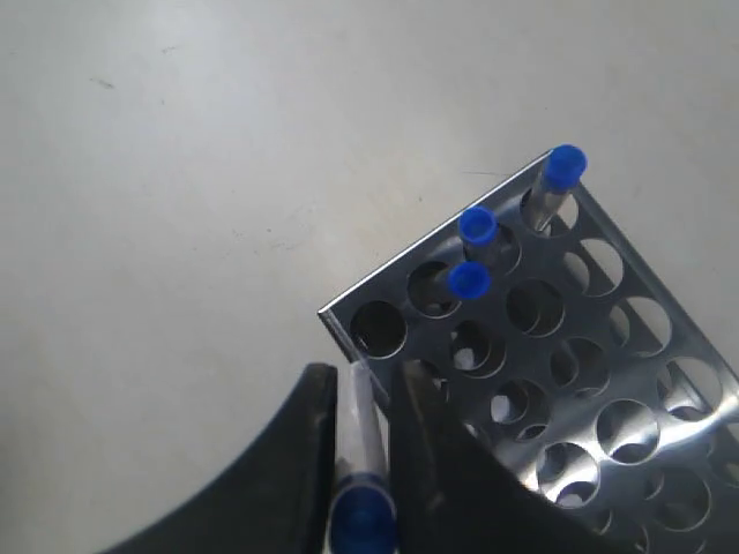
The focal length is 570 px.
<question>Guess how far the spot at 69,95 is from the lens.</question>
<answer>Close to 32.6 centimeters.</answer>
<question>Let me know the depth of the spot at 192,305.</question>
<answer>Roughly 30.1 centimeters from the viewpoint.</answer>
<question>Tell which is farther away: the spot at 604,489 or the spot at 335,266.</question>
<answer>I'd go with the spot at 335,266.</answer>
<question>Okay, the spot at 534,134 versus the spot at 637,450: which one's closer to the camera?</question>
<answer>I'd say the spot at 637,450.</answer>
<question>In this image, is the spot at 278,146 over 18 centimeters away from the camera?</question>
<answer>Yes.</answer>
<question>Find the distance between the spot at 335,266 and the spot at 278,146.</question>
<answer>About 7.3 centimeters, straight-line.</answer>
